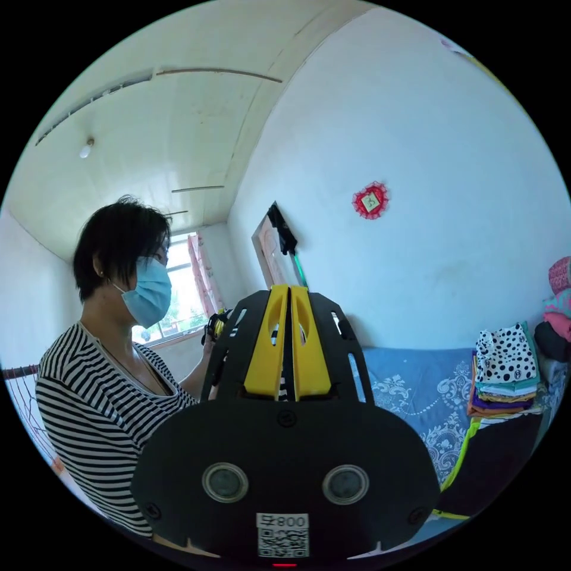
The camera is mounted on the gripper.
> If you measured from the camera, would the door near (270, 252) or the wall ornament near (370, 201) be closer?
the wall ornament
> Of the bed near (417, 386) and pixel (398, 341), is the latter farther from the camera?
yes
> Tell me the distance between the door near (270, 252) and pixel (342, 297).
179 cm
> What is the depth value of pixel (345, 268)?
168 cm
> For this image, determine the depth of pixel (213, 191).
322 cm
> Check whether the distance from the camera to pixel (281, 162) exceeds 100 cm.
yes
